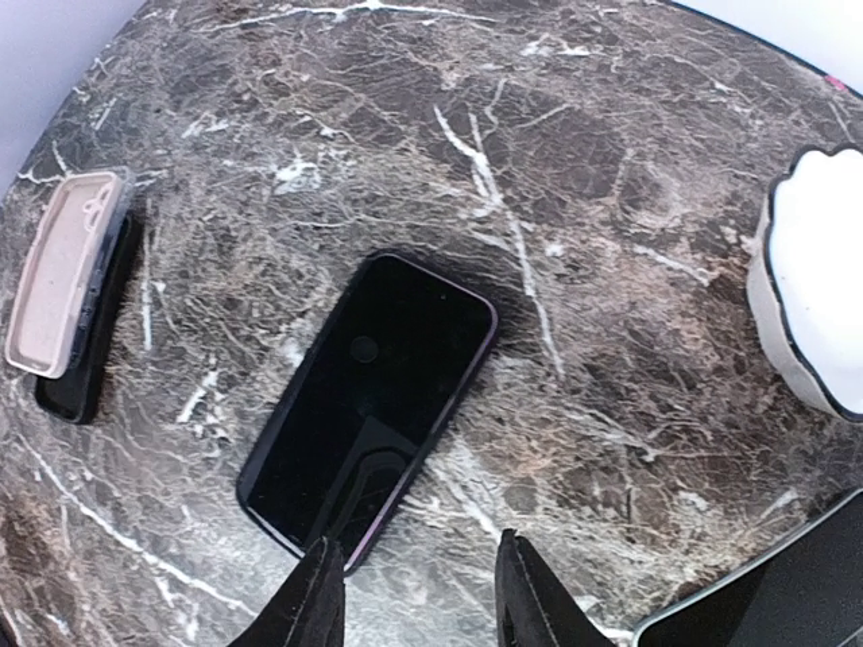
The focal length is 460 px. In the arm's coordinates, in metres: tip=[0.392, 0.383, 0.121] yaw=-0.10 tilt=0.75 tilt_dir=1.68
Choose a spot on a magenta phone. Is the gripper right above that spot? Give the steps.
Magenta phone: at (367, 405)
Where the gripper would land: (466, 506)
Gap right in the picture ≈ -0.043 m
Gap up in the picture ≈ 0.046 m
Picture right, in the arm's axes = (cos(yaw), sin(yaw)) = (cos(-0.10), sin(-0.10)) = (0.995, -0.100)
Picture up, in the arm's axes = (-sin(yaw), cos(yaw)) = (0.100, 0.995)
Move = gap right × picture right + gap up × picture up = -0.043 × (0.995, -0.100) + 0.046 × (0.100, 0.995) = (-0.038, 0.050) m
Goal = tip + move = (0.392, 0.383) + (-0.038, 0.050) = (0.354, 0.433) m
Length of the move = √((-0.038)² + 0.050²) = 0.063 m
Lined up (within 0.02 m)? 0.063 ≥ 0.02, so no
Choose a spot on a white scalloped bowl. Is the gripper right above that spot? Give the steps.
White scalloped bowl: at (804, 286)
Where the gripper would land: (466, 506)
Gap right in the picture ≈ 0.156 m
Gap up in the picture ≈ 0.081 m
Picture right, in the arm's axes = (cos(yaw), sin(yaw)) = (cos(-0.10), sin(-0.10)) = (0.995, -0.100)
Picture up, in the arm's axes = (-sin(yaw), cos(yaw)) = (0.100, 0.995)
Move = gap right × picture right + gap up × picture up = 0.156 × (0.995, -0.100) + 0.081 × (0.100, 0.995) = (0.163, 0.065) m
Goal = tip + move = (0.392, 0.383) + (0.163, 0.065) = (0.555, 0.448) m
Length of the move = √(0.163² + 0.065²) = 0.175 m
Lined up (within 0.02 m)? 0.175 ≥ 0.02, so no
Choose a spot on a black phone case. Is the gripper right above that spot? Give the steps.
Black phone case: at (70, 396)
Where the gripper would land: (466, 506)
Gap right in the picture ≈ -0.267 m
Gap up in the picture ≈ 0.048 m
Picture right, in the arm's axes = (cos(yaw), sin(yaw)) = (cos(-0.10), sin(-0.10)) = (0.995, -0.100)
Picture up, in the arm's axes = (-sin(yaw), cos(yaw)) = (0.100, 0.995)
Move = gap right × picture right + gap up × picture up = -0.267 × (0.995, -0.100) + 0.048 × (0.100, 0.995) = (-0.261, 0.074) m
Goal = tip + move = (0.392, 0.383) + (-0.261, 0.074) = (0.131, 0.457) m
Length of the move = √((-0.261)² + 0.074²) = 0.271 m
Lined up (within 0.02 m)? 0.271 ≥ 0.02, so no
